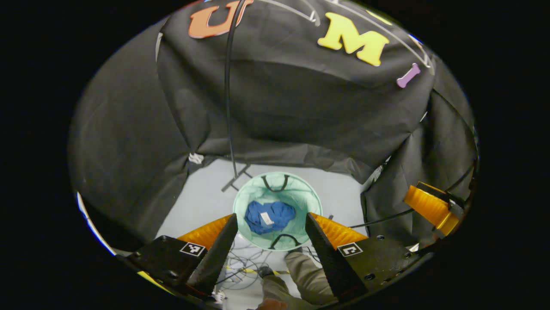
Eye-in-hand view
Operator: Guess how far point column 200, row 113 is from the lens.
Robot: 73.9 cm.
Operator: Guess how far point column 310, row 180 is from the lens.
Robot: 107.8 cm.
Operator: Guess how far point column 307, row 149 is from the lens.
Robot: 103.7 cm.
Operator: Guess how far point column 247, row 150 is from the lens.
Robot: 105.8 cm.
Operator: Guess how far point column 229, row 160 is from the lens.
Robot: 113.2 cm.
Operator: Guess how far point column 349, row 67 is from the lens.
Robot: 44.4 cm.
